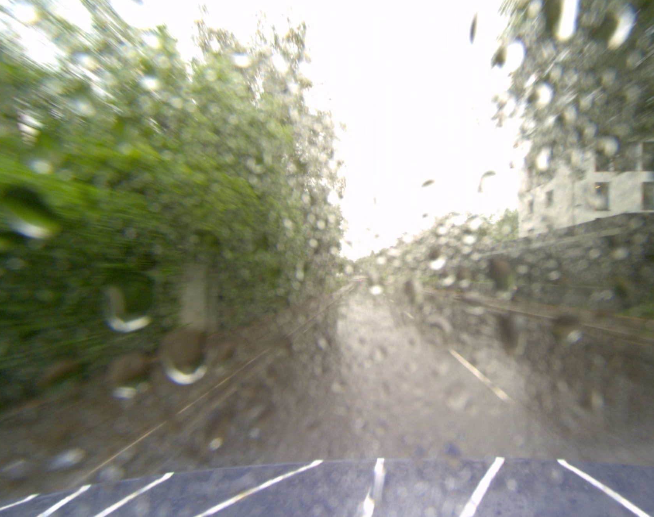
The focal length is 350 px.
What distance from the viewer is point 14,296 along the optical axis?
449 centimetres

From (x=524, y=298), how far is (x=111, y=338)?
51.2 feet

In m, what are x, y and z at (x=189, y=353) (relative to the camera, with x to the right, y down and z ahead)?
(-2.79, 2.04, 7.88)

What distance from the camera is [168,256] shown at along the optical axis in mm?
7345

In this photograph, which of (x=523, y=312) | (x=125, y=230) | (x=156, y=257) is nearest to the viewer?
(x=125, y=230)

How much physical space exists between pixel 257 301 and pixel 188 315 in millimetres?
2876

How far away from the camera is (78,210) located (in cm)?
529

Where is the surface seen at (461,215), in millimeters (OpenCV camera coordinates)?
(17478, -5549, 43538)

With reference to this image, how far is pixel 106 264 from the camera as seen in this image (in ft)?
18.4

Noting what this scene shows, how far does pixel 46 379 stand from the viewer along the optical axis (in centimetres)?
488

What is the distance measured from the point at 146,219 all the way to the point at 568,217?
2860 centimetres

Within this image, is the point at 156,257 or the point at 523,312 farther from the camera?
the point at 523,312

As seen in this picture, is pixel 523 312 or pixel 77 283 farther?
pixel 523 312

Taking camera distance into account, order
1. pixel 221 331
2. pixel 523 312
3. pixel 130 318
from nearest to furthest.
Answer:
1. pixel 130 318
2. pixel 221 331
3. pixel 523 312

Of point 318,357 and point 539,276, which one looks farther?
point 539,276

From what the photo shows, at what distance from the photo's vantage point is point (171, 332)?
7.43m

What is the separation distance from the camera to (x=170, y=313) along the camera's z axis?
748cm

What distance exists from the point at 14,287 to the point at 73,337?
104 cm

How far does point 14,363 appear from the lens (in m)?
4.50

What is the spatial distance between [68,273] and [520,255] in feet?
56.9

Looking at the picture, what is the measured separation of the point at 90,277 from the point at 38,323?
0.84 m

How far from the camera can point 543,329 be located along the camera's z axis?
10045mm

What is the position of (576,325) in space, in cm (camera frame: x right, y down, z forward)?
(684, 181, 859)
